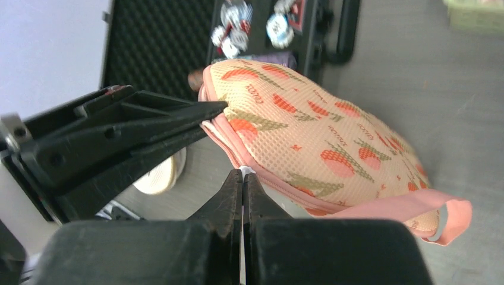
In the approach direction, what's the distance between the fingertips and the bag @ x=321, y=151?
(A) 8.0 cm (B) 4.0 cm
B
